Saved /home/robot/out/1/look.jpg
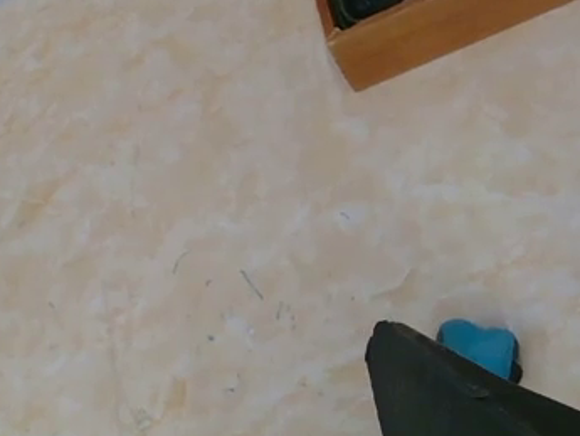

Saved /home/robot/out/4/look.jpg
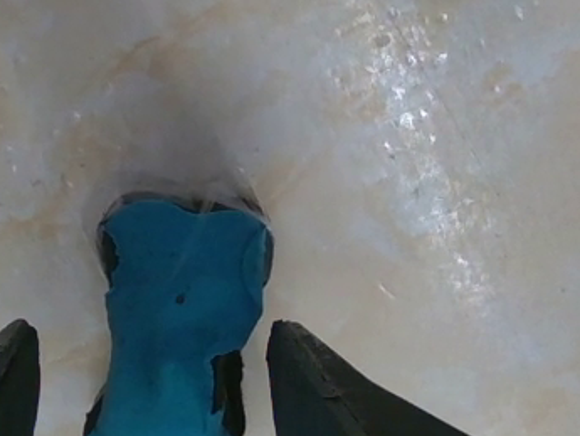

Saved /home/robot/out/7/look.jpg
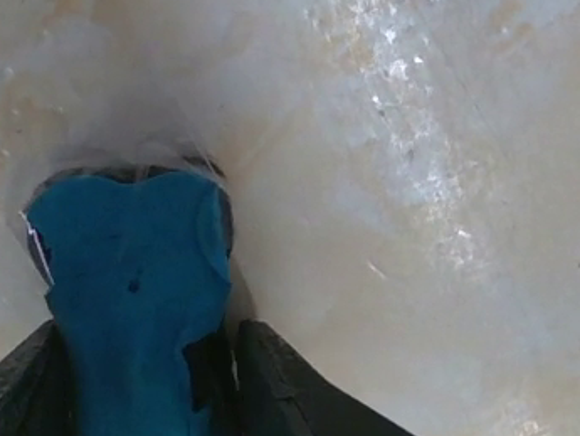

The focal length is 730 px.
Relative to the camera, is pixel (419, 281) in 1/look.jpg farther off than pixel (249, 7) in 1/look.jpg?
Nope
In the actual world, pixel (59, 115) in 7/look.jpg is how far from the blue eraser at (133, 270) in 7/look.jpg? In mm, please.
About 34 millimetres apart.
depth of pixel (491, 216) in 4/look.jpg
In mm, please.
Roughly 173 millimetres from the viewpoint.
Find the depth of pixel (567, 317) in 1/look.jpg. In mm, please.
Maybe 354 millimetres.
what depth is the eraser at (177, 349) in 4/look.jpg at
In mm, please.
151 millimetres from the camera.
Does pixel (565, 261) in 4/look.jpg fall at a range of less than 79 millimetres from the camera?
Nope
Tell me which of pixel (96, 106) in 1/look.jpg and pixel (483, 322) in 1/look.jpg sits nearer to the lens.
Looks like pixel (483, 322) in 1/look.jpg.
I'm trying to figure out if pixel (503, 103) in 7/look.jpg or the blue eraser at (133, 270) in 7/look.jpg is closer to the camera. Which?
The blue eraser at (133, 270) in 7/look.jpg is nearer the lens.
